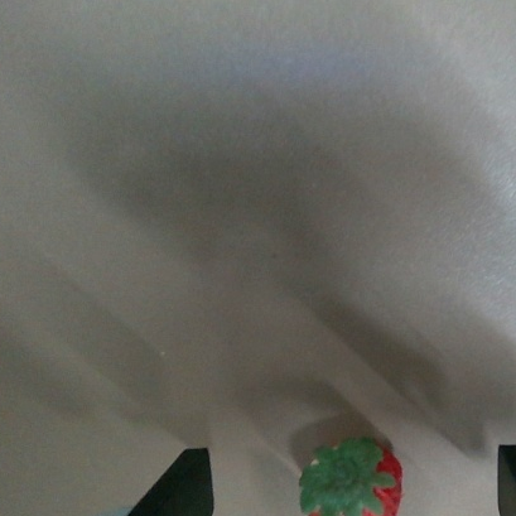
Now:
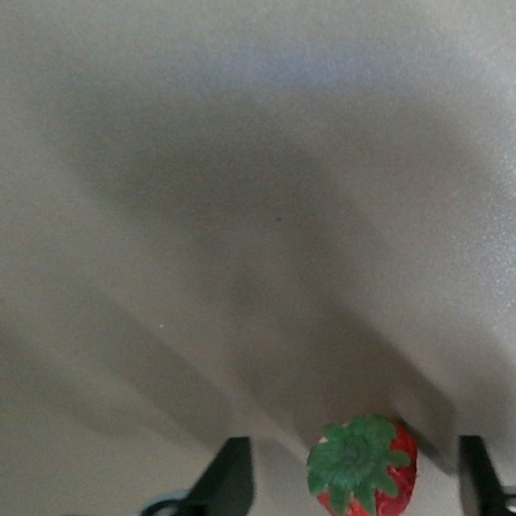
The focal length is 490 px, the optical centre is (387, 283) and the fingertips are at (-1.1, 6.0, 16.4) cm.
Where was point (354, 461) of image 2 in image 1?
[344, 482]
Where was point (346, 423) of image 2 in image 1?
[336, 446]
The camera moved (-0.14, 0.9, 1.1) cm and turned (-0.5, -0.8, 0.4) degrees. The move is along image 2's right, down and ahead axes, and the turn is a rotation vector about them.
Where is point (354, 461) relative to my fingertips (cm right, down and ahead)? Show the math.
Match in image 1: (344, 482)
Lens distortion: small
Without the rotation = (344, 482) rotated by (0.5, 0.8, -0.4) degrees = (352, 477)
Shift in y = 477 − 461 = 16 px
Pixels from centre = 477 − 283 = 194 px
Depth = (focal length × move down − pixels from centre × move ahead) / shift = (490 × 0.9 − 194 × 1.1) / 16 = (441 − 213.4) / 16 = 227.6 / 16 = 14.2 cm
Right of the camera = (x − centre x) × depth / focal length = (354 − 387) × 14.2 / 490 = -1.0 cm
Down from the camera = (y − centre y) × depth / focal length = (461 − 283) × 14.2 / 490 = 5.2 cm
From the fingertips = (right, down, depth) − fingertips = (-1.0, 5.2, 14.2) − (-1.1, 6.0, 16.4) = (0.1, -0.8, -2.2) cm
Between the fingers? maybe
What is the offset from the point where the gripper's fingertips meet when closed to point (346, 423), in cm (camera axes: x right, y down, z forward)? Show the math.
Match in image 1: (336, 446)
Lens distortion: small
Without the rotation = (336, 446) rotated by (0.5, 0.8, -0.4) degrees = (344, 441)
Shift in y = 441 − 423 = 18 px
Pixels from centre = 441 − 283 = 158 px
Depth = (focal length × move down − pixels from centre × move ahead) / shift = (490 × 0.9 − 158 × 1.1) / 18 = (441 − 173.8) / 18 = 267.2 / 18 = 14.8 cm
Right of the camera = (x − centre x) × depth / focal length = (346 − 387) × 14.8 / 490 = -1.2 cm
Down from the camera = (y − centre y) × depth / focal length = (423 − 283) × 14.8 / 490 = 4.2 cm
From the fingertips = (right, down, depth) − fingertips = (-1.2, 4.2, 14.8) − (-1.1, 6.0, 16.4) = (-0.1, -1.8, -1.6) cm
Between the fingers? no
